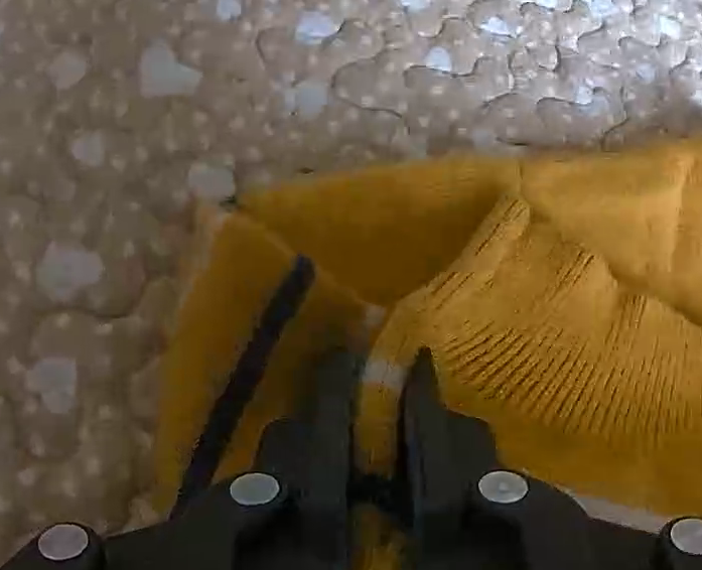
(1) Depth estimate for the surface at (26, 355), please.
[a] 11.8 centimetres [b] 1.7 centimetres [c] 6.2 centimetres [d] 3.3 centimetres
Solution: a
(2) Depth estimate for the surface at (523, 418), please.
[a] 18.8 centimetres [b] 8.7 centimetres [c] 12.8 centimetres
Solution: c
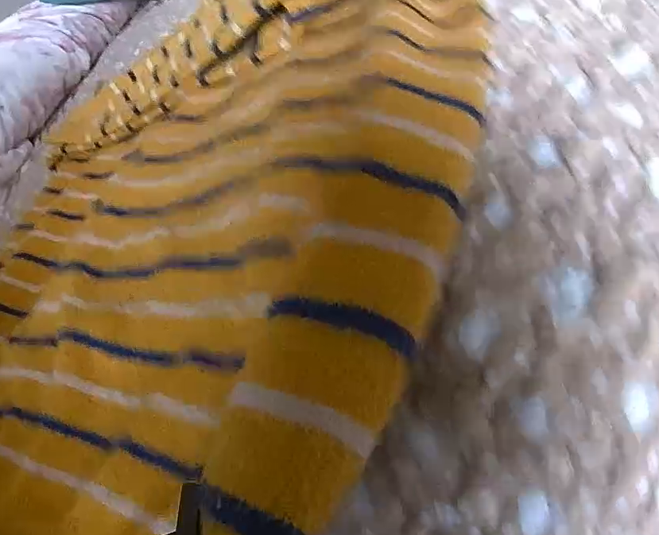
(3) Depth estimate for the surface at (479, 440), please.
[a] 16.6 centimetres [b] 7.5 centimetres [c] 24.7 centimetres [d] 11.1 centimetres
Solution: d
(4) Depth estimate for the surface at (393, 461), please.
[a] 11.9 centimetres [b] 38.2 centimetres [c] 21.3 centimetres [d] 68.2 centimetres
Solution: a
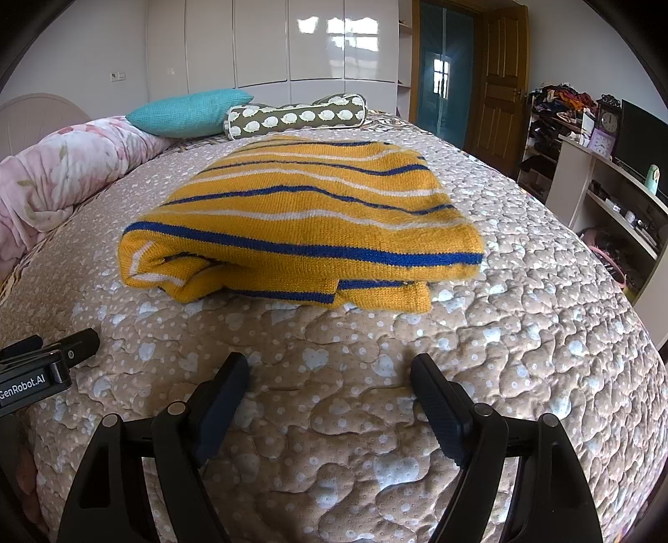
(5) Depth estimate for the surface at (469, 96), please.
[a] 439.9 centimetres [b] 211.7 centimetres
Solution: b
(6) Depth estimate for the surface at (370, 285), please.
[a] 8.3 centimetres [b] 5.6 centimetres [c] 18.0 centimetres [d] 12.2 centimetres
Solution: d
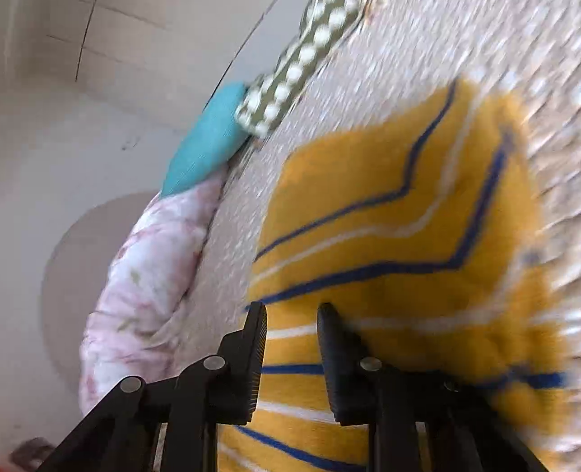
(7) Depth estimate for the surface at (70, 301), please.
[a] 215.3 centimetres [b] 114.5 centimetres [c] 60.9 centimetres
Solution: b
(8) Depth estimate for the surface at (197, 43), please.
[a] 156.2 centimetres [b] 303.9 centimetres
Solution: a
